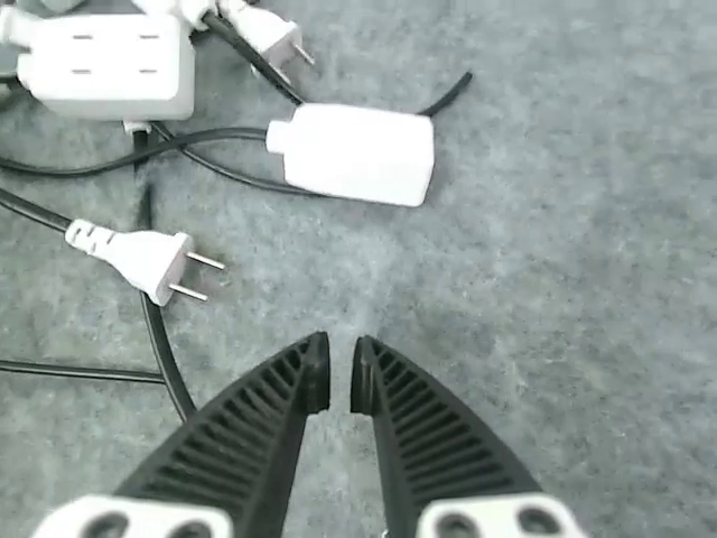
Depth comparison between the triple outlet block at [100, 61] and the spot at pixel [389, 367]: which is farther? The triple outlet block at [100, 61].
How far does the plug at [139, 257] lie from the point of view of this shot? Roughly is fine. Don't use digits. One hundred sixty-eight millimetres.
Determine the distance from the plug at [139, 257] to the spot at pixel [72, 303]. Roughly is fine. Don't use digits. Thirty-three millimetres.
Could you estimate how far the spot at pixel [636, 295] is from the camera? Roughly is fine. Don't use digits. One hundred seventy-nine millimetres.
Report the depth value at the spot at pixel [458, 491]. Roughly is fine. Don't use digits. Eighty-two millimetres.
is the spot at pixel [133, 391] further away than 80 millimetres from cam Yes.
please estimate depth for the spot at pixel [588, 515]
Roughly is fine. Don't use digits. One hundred fifty-seven millimetres.
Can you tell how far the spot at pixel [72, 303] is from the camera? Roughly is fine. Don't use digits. One hundred seventy-seven millimetres.
